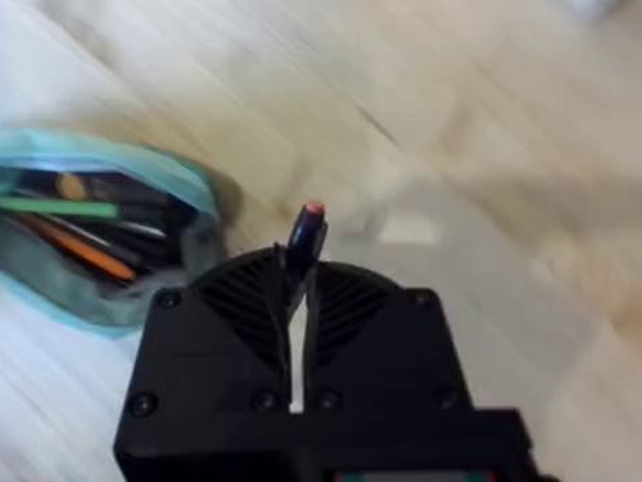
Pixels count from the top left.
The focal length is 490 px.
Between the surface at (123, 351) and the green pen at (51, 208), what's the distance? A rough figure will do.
approximately 12 cm

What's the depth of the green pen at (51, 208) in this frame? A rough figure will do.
approximately 34 cm

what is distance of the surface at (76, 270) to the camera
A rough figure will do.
approximately 33 cm

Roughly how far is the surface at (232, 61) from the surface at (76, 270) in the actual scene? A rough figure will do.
approximately 18 cm

